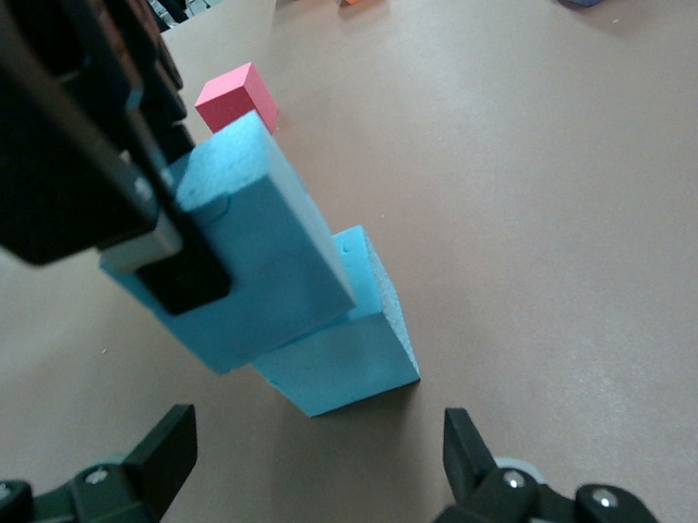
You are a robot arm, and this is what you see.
**Question:** I'd like to know the distance between the held block at <250, 250> and pixel <326, 32>. (in m) Roughly is fine.
**Answer:** The distance of the held block at <250, 250> from pixel <326, 32> is about 0.58 m.

**Question:** More than 0.074 m between the camera and pixel <197, 302>? Yes or no?
**Answer:** yes

**Question:** Say whether the held block at <250, 250> is located less than 0.2 m from the camera that shot this. Yes or no?
**Answer:** yes

**Question:** Give me the range from the camera to pixel <40, 193>. (in m) Roughly is fine.
**Answer:** From the viewpoint of this photo, pixel <40, 193> is 0.08 m away.

**Question:** Can you tell if pixel <548, 427> is more than 0.4 m away from the camera? Yes or no?
**Answer:** no

